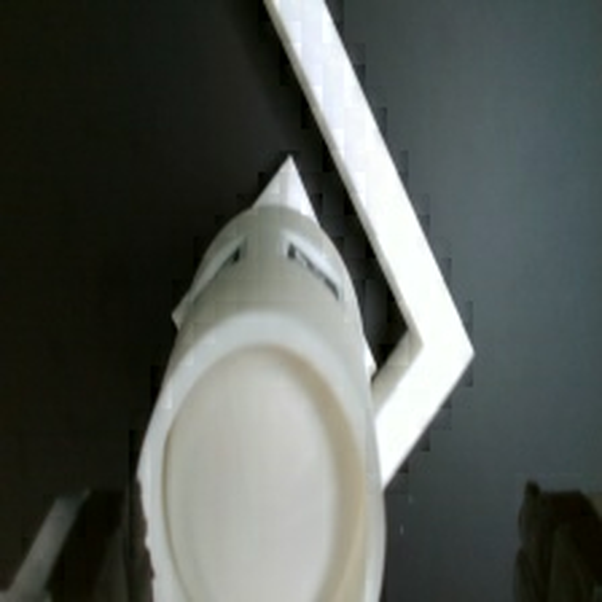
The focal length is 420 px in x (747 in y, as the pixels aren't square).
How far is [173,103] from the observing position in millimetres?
242

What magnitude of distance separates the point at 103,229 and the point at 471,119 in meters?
0.217

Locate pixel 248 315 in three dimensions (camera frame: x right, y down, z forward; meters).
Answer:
(-0.013, 0.002, 0.096)

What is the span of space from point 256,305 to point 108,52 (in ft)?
0.615

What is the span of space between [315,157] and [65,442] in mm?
175

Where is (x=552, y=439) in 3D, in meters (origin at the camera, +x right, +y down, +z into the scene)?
(0.153, 0.050, 0.264)

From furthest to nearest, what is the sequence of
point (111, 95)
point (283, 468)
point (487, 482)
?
point (487, 482) → point (111, 95) → point (283, 468)

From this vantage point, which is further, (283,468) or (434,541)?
(434,541)

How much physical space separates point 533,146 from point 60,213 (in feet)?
0.907

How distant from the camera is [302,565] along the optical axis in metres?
0.107

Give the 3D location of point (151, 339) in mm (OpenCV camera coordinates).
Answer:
(-90, 14, 250)

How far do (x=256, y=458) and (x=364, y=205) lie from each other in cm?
13.7

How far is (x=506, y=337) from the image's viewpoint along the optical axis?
0.259m

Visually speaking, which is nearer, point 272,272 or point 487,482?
point 272,272

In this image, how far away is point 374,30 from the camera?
24.6 centimetres

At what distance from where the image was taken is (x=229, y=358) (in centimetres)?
9.9

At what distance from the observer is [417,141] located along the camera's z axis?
9.85 inches

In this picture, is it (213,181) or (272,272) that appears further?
(213,181)

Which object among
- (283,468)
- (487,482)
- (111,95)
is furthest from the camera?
(487,482)

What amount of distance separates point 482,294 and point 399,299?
2.31 inches

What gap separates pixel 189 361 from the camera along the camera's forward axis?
0.095 m

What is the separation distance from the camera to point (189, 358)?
0.312ft

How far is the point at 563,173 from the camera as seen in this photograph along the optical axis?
25.5 cm
